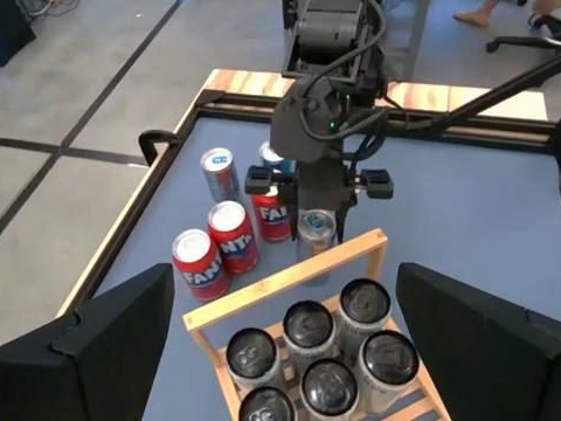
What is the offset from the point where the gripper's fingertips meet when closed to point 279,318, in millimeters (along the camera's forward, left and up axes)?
(471, 3, -146)

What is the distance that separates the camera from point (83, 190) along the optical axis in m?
1.93

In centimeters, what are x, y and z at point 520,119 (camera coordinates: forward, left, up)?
(79.1, -47.6, 18.0)

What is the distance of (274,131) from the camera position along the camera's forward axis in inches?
14.73

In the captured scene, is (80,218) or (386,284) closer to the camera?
(386,284)

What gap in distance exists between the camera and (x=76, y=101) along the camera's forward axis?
8.156 ft

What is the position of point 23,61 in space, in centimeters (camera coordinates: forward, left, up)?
(295.2, 212.2, 123.4)

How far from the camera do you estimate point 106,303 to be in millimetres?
75

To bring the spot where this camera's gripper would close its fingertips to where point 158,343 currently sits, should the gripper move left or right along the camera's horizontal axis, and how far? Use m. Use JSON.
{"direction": "left", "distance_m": 0.031}

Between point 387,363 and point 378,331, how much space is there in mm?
33

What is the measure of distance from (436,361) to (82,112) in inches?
107.82

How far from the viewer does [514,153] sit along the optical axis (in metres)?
0.78

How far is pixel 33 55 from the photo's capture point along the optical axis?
3004 mm

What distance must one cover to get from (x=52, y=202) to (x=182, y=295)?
1.64 meters

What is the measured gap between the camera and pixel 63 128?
7.512ft

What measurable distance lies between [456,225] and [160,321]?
66.8cm

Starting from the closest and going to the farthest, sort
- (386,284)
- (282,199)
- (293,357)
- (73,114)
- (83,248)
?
(293,357)
(282,199)
(386,284)
(83,248)
(73,114)

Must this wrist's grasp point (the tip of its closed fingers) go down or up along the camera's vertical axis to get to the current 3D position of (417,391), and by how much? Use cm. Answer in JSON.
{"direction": "down", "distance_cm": 21.5}

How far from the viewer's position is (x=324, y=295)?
60.3 centimetres

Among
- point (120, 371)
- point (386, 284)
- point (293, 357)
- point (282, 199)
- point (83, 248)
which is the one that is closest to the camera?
point (120, 371)

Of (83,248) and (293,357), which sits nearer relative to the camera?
(293,357)

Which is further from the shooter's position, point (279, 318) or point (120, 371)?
point (279, 318)

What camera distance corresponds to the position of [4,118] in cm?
241.3

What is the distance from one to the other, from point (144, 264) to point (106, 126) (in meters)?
1.91

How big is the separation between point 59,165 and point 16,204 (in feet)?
1.03

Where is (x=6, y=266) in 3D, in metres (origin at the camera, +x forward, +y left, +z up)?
(1.637, 1.269, -0.257)

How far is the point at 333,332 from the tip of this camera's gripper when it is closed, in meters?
0.32
